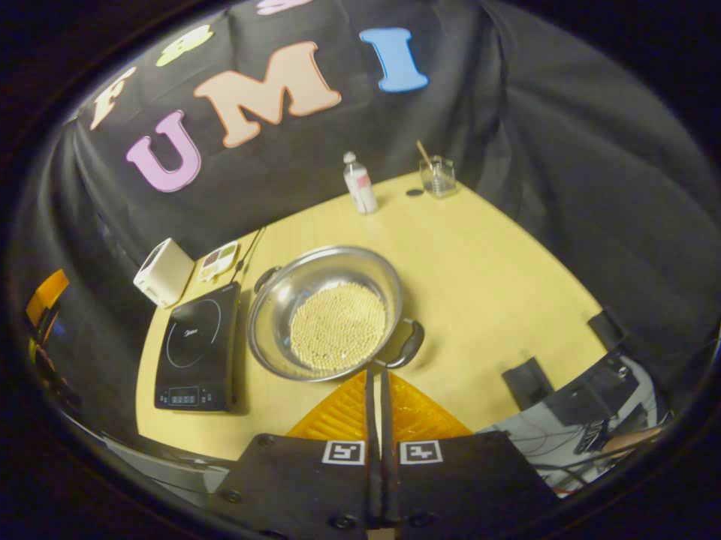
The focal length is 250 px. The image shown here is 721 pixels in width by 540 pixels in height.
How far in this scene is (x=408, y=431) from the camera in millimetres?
77

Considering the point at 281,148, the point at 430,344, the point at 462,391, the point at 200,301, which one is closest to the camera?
the point at 462,391

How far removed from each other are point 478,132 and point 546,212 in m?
0.452

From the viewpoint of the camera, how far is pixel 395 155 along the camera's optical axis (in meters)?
0.719

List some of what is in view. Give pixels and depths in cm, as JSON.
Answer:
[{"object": "table", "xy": [493, 262], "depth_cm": 40.9}, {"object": "induction cooktop", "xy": [197, 345], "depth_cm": 40.8}, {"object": "pot", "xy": [328, 315], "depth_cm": 43.3}]

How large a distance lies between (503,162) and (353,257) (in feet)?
2.779

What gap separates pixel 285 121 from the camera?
54.6cm

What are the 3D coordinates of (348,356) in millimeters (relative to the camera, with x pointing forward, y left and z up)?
(356, 21, -154)

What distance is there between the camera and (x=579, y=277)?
669mm

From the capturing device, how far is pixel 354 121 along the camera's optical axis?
59.5 cm

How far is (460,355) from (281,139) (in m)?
0.752

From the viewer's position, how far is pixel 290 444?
6.1 centimetres

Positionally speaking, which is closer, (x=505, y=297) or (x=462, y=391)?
(x=462, y=391)

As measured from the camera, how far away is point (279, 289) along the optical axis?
0.444 m

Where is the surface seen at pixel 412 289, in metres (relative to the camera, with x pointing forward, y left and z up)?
(0.424, -0.094, -0.041)

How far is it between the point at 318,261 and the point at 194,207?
0.609 metres

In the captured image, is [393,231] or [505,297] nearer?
[505,297]

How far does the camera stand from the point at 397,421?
0.084m
